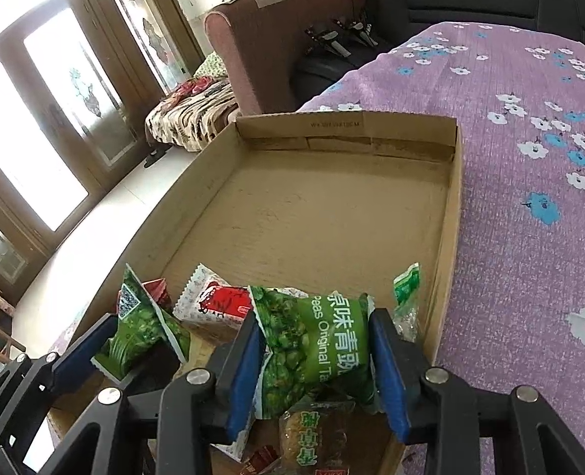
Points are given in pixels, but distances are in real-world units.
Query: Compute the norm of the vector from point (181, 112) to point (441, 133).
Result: about 200 cm
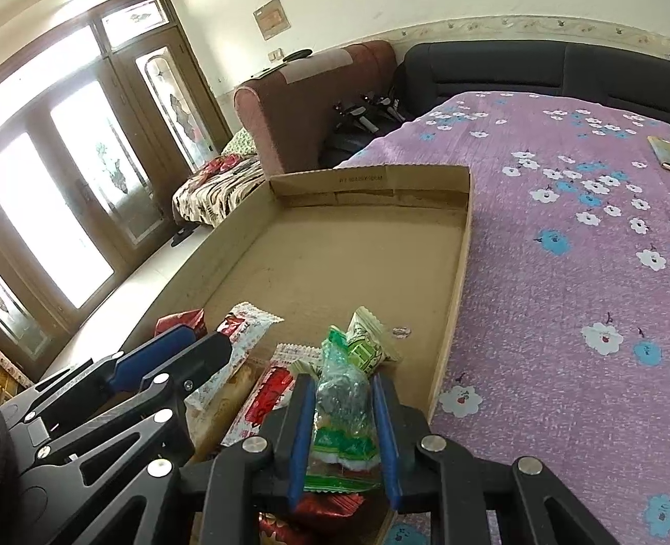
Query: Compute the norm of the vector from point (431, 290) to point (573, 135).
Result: about 35 cm
